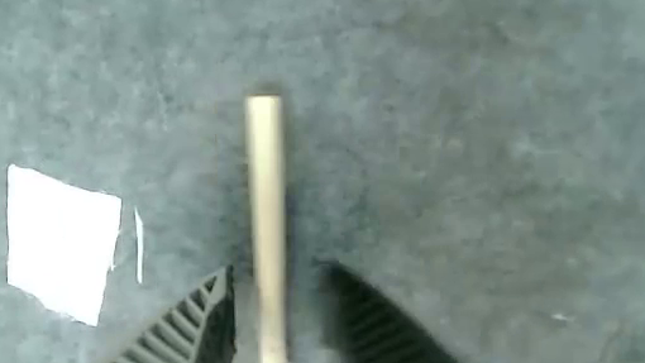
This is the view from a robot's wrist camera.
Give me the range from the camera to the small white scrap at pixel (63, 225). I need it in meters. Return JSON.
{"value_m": 0.117}

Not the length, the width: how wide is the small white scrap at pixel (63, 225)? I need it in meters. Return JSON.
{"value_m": 0.021}

